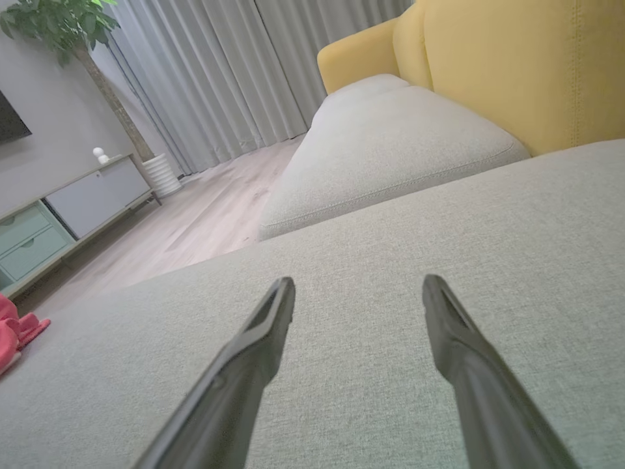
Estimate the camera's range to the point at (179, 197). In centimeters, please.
319.3 centimeters
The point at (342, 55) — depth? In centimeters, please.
260.1 centimeters
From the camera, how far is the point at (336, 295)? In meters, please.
0.277 meters
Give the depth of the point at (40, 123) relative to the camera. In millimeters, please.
2705 millimeters
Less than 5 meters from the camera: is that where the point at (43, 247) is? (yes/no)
yes
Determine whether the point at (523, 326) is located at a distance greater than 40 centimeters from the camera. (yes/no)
no
